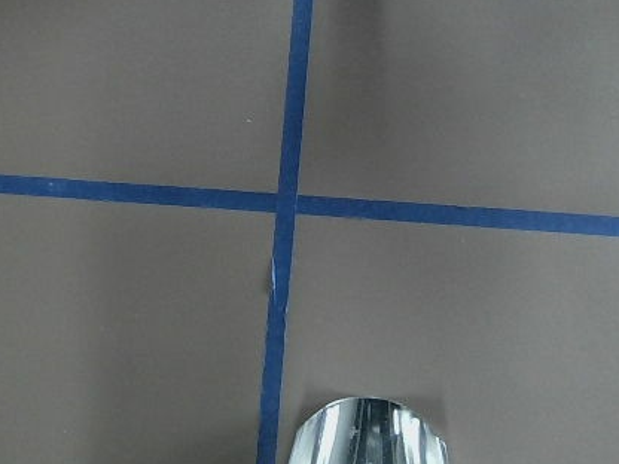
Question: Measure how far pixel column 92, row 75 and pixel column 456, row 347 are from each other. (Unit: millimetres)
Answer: Best guess: 233 mm.

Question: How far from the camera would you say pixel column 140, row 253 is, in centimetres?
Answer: Pixel column 140, row 253 sits about 35.6 cm away.

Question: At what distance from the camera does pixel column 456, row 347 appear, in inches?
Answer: Maybe 13.5 in.

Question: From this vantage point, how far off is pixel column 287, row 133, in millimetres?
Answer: It's 353 mm away.

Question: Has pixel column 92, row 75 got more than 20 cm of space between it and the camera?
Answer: Yes

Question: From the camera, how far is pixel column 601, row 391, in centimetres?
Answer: Maybe 33.5 cm.

